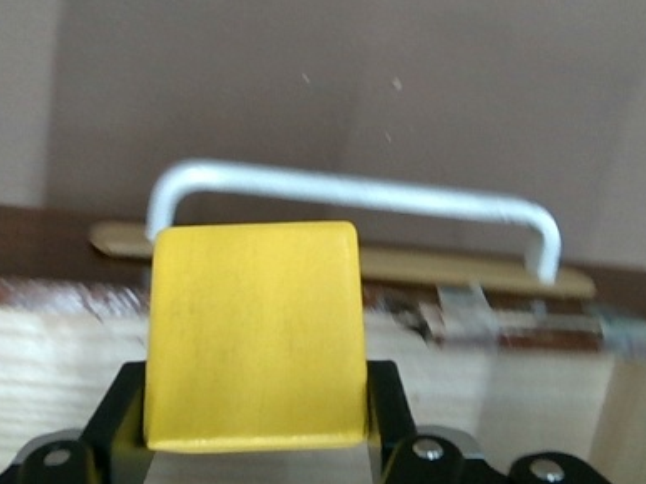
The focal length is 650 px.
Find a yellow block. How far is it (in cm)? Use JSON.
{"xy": [257, 357], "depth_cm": 14.1}
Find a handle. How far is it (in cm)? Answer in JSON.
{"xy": [187, 177], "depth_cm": 23.7}
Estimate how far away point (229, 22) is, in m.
0.362
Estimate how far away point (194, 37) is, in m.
0.361
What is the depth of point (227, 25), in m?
0.362
